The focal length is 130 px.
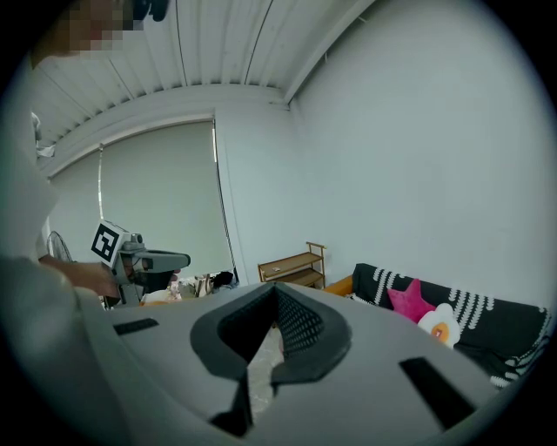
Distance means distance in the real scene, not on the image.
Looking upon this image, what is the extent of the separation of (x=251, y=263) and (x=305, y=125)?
184.6 cm

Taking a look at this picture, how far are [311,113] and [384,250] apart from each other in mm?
1676

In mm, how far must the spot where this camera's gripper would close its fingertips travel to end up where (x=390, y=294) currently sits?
1057

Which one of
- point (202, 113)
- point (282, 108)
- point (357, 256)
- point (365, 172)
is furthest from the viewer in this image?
point (282, 108)

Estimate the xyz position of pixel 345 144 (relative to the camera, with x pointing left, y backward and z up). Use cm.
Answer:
(-62.1, -104.1, 71.7)

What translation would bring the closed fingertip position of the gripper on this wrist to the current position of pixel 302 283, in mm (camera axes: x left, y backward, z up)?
(-276, -1256, -633)

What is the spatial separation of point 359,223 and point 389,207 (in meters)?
0.320

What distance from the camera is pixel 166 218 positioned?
1274mm

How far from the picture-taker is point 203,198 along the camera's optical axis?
55.11 inches

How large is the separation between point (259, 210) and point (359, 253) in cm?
113.7

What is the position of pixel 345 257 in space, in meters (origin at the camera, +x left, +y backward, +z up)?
(-0.714, -1.289, -0.383)

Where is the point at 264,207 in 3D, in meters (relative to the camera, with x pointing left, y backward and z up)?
(0.161, -1.505, 0.159)

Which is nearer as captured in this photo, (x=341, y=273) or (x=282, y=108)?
(x=341, y=273)

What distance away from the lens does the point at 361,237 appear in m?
1.080

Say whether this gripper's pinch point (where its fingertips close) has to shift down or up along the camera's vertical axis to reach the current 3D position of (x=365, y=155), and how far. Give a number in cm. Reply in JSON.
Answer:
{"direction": "up", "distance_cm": 59.4}

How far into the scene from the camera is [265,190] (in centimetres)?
150.5

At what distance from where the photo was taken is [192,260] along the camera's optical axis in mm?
1379

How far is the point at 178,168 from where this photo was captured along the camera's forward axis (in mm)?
1291

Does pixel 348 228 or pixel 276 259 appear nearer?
pixel 348 228

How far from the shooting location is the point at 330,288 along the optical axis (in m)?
1.026

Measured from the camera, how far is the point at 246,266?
4.771 ft

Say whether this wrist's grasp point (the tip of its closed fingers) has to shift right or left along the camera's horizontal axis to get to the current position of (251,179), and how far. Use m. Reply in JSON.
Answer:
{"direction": "left", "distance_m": 0.302}

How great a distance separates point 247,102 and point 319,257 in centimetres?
218.9

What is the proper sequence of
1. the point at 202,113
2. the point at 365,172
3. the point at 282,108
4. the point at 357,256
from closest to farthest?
the point at 365,172 → the point at 357,256 → the point at 202,113 → the point at 282,108

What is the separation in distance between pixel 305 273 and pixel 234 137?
1.875 meters

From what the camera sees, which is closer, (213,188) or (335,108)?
(335,108)

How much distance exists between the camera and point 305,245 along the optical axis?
168.5 centimetres
